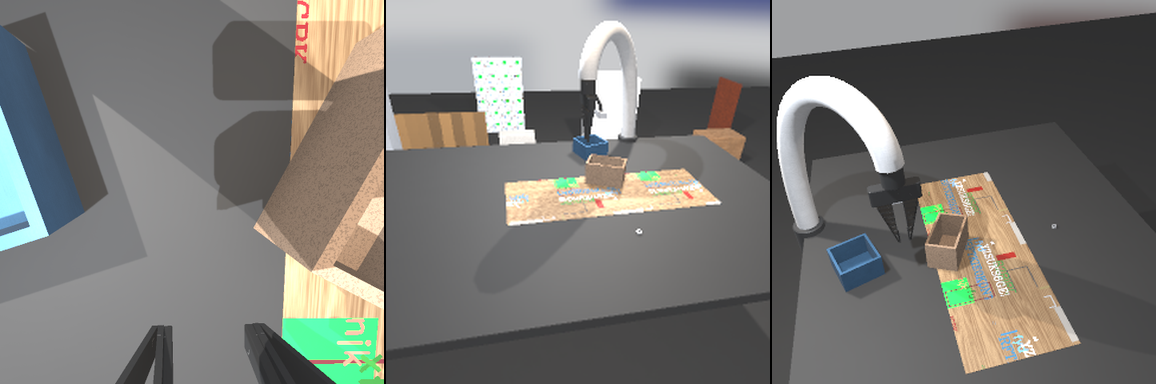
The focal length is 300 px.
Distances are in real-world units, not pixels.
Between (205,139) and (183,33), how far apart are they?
6.7 centimetres

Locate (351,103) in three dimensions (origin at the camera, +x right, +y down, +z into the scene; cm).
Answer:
(8.3, -4.6, 16.5)

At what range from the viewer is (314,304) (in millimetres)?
215

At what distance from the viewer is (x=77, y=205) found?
18.6 centimetres

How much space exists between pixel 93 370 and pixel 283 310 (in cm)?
13.7

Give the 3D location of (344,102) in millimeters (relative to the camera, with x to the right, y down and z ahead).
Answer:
(83, -49, 172)

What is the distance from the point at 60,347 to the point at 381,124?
0.227m

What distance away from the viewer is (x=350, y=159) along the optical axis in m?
0.140

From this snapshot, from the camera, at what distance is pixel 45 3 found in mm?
180

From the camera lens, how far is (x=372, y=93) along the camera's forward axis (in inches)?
5.93

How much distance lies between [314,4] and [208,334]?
0.225 metres

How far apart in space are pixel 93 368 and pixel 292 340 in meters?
0.139

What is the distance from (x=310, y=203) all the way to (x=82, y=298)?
15.5 cm

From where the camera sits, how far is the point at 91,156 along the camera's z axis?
19.2 cm

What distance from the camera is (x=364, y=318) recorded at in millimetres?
219

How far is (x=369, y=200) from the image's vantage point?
0.409 ft

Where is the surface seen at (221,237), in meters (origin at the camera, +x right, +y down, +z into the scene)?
(0.019, 0.031, 0.205)

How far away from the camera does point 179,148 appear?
197 mm
